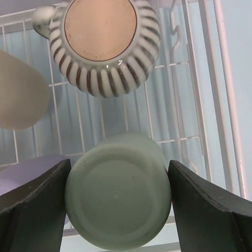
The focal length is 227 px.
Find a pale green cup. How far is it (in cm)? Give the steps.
Position in the image: (118, 199)
Endpoints: (65, 200), (169, 184)
Size in pixels = sqrt((169 - 65)^2 + (200 - 184)^2) = 105 px
Actual size ≈ 5.6 cm
Depth = focal length * actual size / size in pixels = 227 * 5.6 / 105 = 12.1 cm
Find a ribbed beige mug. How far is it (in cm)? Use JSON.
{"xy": [101, 43], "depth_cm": 17.7}
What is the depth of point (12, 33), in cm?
29.9
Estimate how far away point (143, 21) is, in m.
0.18
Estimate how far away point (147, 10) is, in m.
0.18
